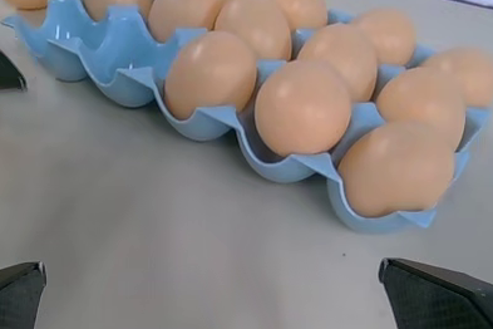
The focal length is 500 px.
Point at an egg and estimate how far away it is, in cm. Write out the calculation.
Position in the image: (302, 106)
Opposite edges: (255, 107), (350, 107)
Apparent span = 350 − 255 = 95 px
Physical span ≈ 4.2 cm
Depth = focal length × physical span ÷ apparent span = 500 × 4.2 ÷ 95 = 22.1 cm
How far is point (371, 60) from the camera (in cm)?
24.9
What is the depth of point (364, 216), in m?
0.219
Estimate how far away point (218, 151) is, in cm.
26.2
